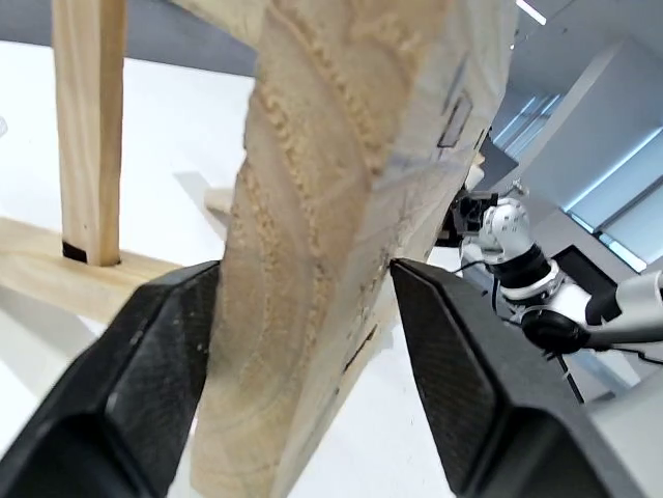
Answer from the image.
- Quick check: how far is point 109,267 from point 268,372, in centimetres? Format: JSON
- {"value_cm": 13.5}
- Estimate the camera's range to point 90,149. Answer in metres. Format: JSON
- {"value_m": 0.138}
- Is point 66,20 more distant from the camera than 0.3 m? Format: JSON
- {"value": false}
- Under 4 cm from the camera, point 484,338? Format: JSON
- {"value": false}
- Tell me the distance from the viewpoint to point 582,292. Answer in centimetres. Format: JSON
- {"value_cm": 41.4}
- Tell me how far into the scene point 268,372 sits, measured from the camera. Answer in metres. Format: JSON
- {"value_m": 0.084}
